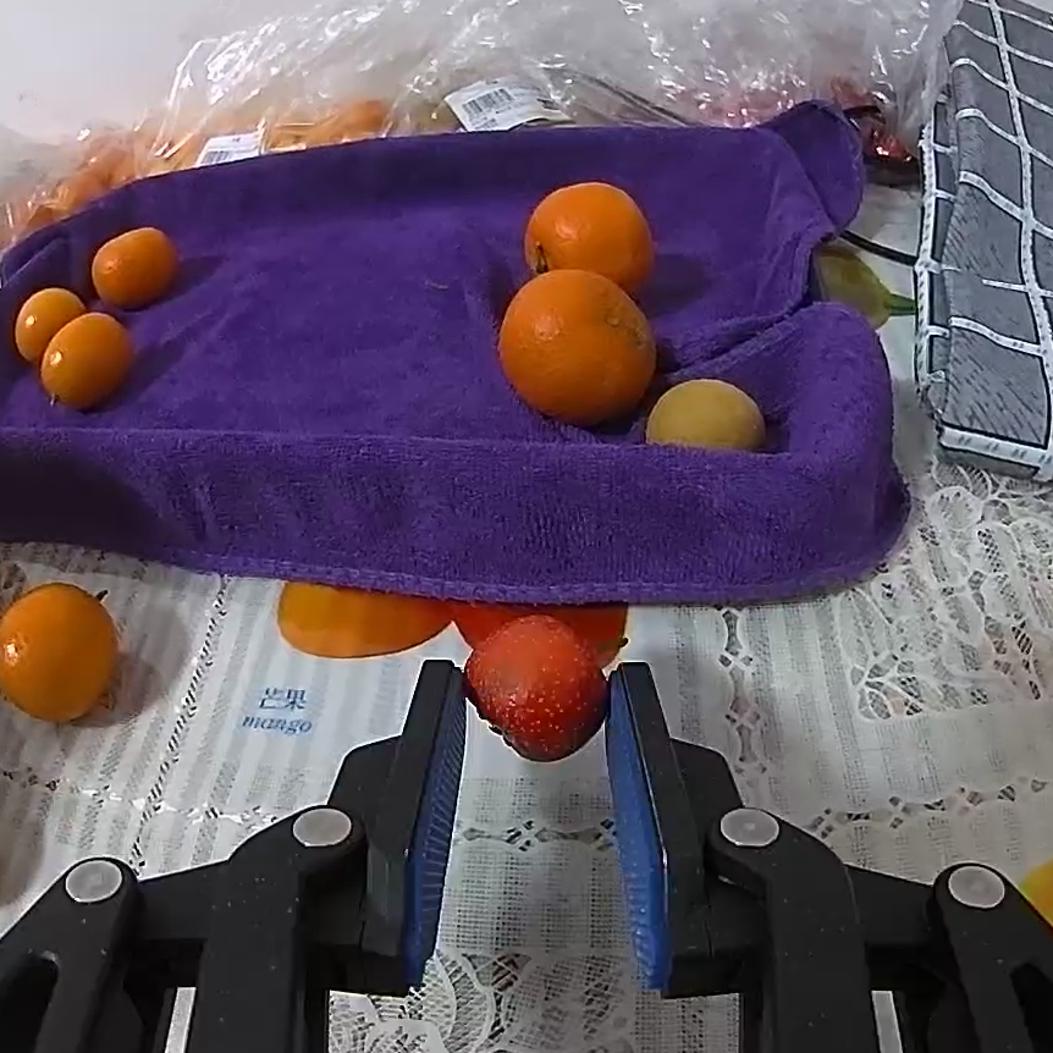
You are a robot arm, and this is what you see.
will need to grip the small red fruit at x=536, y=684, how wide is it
approx. 2.3 centimetres

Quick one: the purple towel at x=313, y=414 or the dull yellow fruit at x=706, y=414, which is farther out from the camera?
the purple towel

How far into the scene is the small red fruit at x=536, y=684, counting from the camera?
approx. 11.1 centimetres

